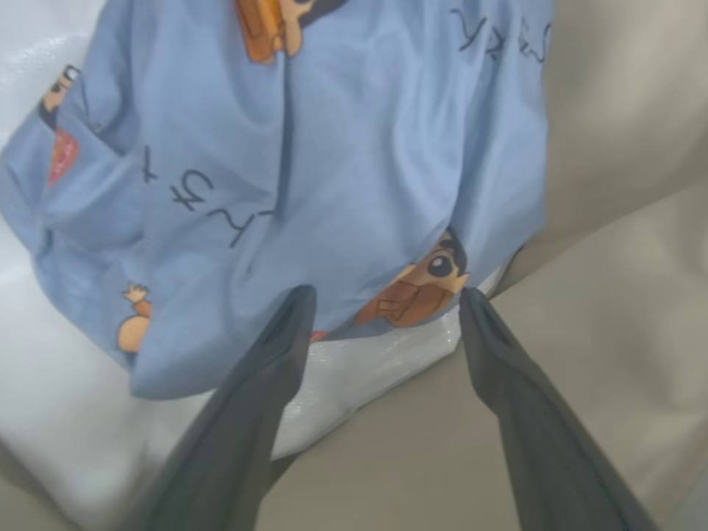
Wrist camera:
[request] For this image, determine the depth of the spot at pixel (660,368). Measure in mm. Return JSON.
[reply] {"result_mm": 108}
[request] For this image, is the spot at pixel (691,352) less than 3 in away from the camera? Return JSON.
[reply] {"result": false}
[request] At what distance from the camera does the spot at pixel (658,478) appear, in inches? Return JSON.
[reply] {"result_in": 3.8}
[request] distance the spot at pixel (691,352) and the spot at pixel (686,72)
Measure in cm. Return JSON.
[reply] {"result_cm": 9.6}
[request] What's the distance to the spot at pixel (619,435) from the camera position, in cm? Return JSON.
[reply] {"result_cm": 10.8}
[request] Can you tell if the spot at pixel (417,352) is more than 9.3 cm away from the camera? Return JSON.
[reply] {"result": true}
